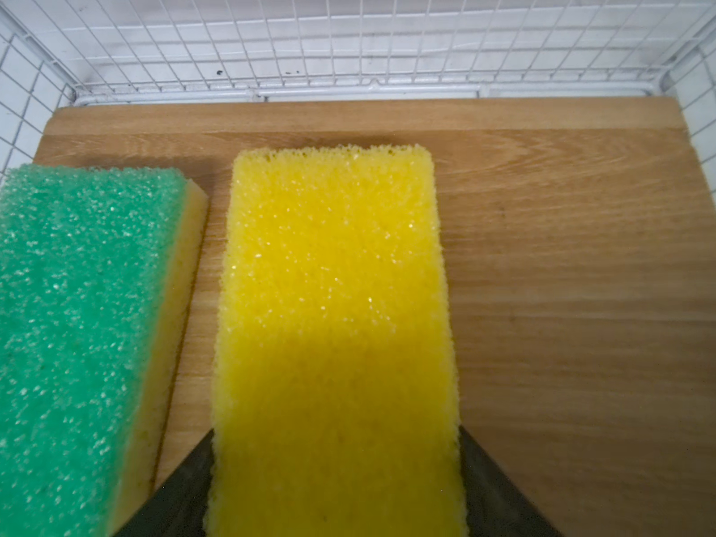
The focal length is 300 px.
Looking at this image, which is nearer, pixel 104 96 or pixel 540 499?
pixel 540 499

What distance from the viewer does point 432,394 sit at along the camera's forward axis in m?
0.080

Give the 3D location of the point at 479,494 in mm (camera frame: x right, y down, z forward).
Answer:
(28, 49, 73)

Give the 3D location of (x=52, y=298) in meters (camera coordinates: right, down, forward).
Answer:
(-0.100, 0.009, 0.091)

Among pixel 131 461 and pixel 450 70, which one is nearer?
pixel 131 461

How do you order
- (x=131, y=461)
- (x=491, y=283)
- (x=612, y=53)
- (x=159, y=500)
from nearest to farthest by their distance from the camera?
1. (x=159, y=500)
2. (x=131, y=461)
3. (x=491, y=283)
4. (x=612, y=53)

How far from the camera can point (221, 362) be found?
0.078 m

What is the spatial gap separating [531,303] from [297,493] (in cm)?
9.6

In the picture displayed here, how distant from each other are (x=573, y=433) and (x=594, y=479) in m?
0.012

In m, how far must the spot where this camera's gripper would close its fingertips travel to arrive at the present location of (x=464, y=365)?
0.050

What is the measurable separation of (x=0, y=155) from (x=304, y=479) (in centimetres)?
17.3

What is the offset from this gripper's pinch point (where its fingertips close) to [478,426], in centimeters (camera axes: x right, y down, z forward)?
(4.7, 0.0, 0.9)

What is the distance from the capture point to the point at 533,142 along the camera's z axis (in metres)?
0.133

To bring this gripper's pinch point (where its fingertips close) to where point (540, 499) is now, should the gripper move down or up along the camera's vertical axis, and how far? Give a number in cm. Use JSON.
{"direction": "down", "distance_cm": 1.7}

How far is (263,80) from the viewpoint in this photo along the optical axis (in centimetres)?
15.0

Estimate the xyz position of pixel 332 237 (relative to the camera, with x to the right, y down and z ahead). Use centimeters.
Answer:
(-0.7, -0.8, 8.4)

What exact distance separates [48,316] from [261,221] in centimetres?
7.7

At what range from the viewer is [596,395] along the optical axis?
10.6cm

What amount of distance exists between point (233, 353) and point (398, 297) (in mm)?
46

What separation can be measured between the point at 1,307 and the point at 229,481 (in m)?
0.094

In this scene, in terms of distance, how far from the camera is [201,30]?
0.408 feet

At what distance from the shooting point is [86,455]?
80 millimetres

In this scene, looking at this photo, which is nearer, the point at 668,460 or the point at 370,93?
the point at 668,460

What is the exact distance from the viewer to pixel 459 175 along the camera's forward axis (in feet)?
0.422

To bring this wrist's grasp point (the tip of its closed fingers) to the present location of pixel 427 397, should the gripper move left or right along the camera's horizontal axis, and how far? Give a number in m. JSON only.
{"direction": "right", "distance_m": 0.026}

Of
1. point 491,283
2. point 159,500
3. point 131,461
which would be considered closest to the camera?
point 159,500

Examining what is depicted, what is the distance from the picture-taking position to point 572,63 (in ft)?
0.476
